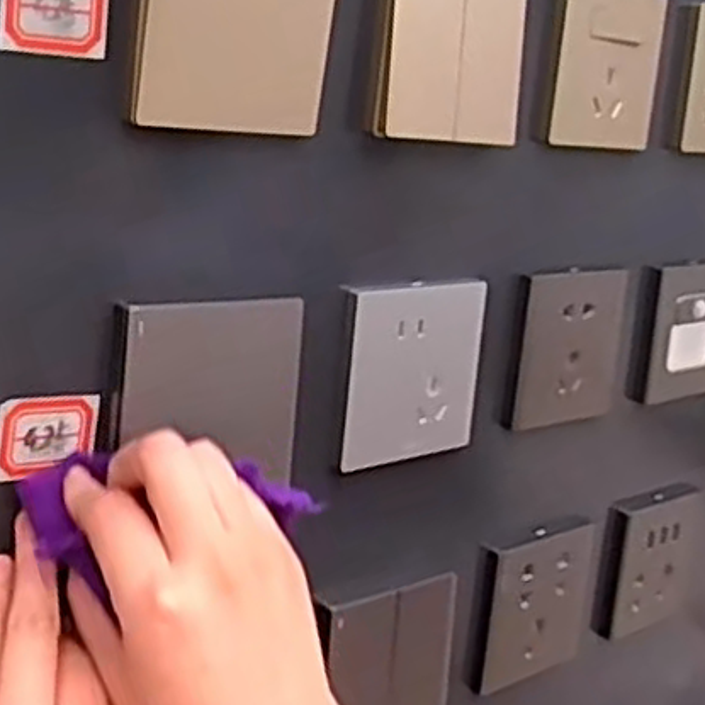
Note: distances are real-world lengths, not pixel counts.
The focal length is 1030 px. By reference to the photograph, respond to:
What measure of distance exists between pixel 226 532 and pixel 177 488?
0.02 m

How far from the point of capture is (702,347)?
2.174ft

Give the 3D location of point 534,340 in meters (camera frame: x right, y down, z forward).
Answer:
(0.096, -0.008, 0.556)

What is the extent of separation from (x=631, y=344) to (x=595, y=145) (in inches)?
5.28

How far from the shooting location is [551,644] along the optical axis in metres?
0.63

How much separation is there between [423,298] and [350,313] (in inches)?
1.67

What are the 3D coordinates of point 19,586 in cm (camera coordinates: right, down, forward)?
(-11.8, 8.2, 37.0)

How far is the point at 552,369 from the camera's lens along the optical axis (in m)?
0.57

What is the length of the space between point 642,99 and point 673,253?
114 millimetres

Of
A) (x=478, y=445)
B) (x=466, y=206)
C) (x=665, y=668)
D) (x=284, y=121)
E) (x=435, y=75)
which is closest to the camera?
(x=284, y=121)

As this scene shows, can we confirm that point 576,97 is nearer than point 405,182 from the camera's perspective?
No

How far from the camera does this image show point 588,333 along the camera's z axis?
1.912 feet

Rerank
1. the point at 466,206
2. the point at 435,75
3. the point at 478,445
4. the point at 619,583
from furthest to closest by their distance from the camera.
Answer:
1. the point at 619,583
2. the point at 478,445
3. the point at 466,206
4. the point at 435,75

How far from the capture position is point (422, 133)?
455 mm

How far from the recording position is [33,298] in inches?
14.64

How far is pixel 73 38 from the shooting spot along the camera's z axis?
0.35m

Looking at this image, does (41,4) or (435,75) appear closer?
(41,4)

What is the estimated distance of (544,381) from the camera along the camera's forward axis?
0.57 m

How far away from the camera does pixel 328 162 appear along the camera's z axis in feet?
1.46

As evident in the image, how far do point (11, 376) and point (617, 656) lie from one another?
89.1 centimetres

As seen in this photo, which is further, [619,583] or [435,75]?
[619,583]

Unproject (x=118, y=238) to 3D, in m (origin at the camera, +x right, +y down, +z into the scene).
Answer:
(-0.090, -0.044, 0.385)

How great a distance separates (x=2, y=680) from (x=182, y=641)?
0.06m
